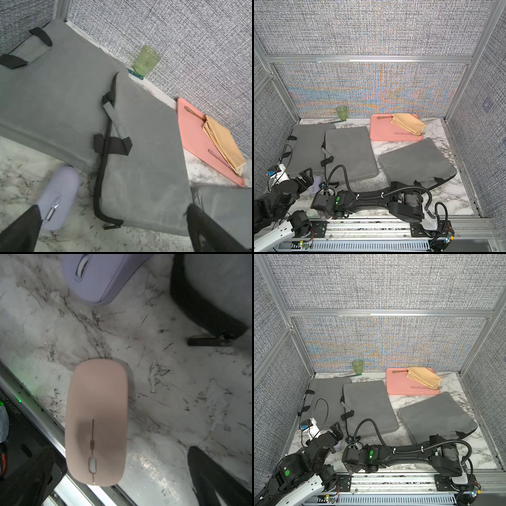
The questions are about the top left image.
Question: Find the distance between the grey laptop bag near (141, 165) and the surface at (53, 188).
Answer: approx. 19.2 cm

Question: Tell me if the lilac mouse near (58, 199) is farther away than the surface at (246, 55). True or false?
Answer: false

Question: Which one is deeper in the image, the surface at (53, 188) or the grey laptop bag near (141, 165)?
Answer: the grey laptop bag near (141, 165)

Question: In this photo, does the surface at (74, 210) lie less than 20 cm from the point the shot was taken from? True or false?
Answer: false

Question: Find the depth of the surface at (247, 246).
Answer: approx. 44.2 cm

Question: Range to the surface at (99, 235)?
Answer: approx. 27.6 cm

